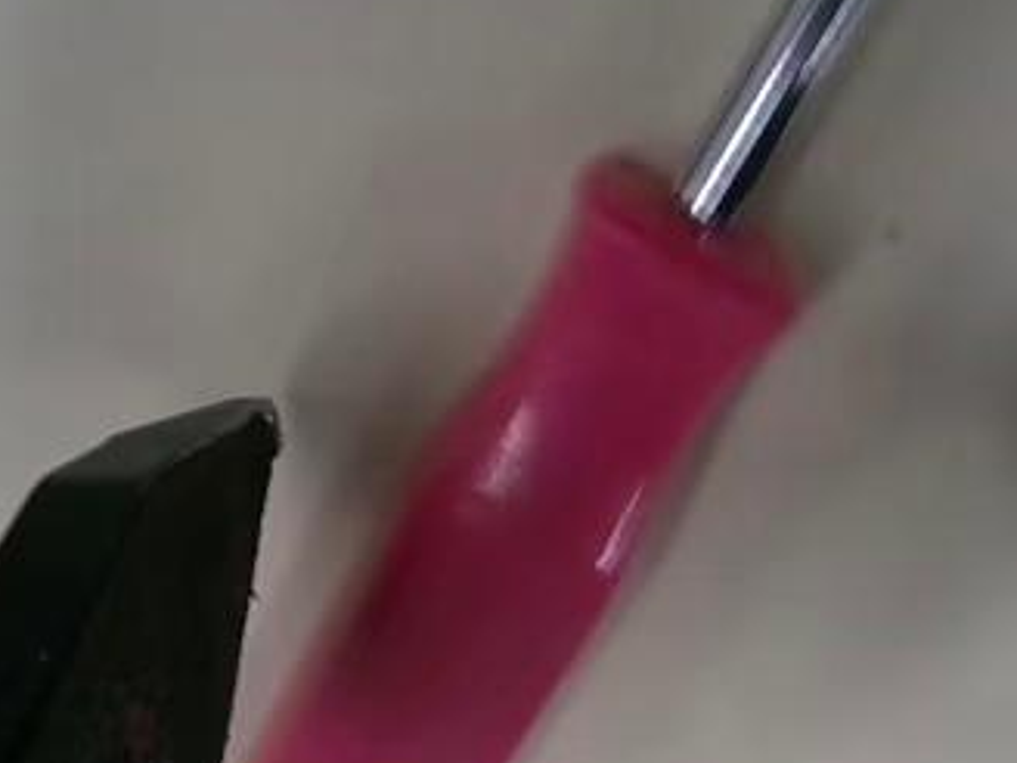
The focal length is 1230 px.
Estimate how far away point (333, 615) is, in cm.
11.0
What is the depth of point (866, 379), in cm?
10.0
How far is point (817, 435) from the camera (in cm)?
10.2
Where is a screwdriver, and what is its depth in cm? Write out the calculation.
Pixel: (665, 299)
Edge pixels: (571, 226), (772, 342)
Apparent size = sqrt((772 - 571)^2 + (342 - 226)^2) = 232 px
Physical size ≈ 1.8 cm
Distance = focal length * physical size / apparent size = 1230 * 1.8 / 232 = 9.5 cm
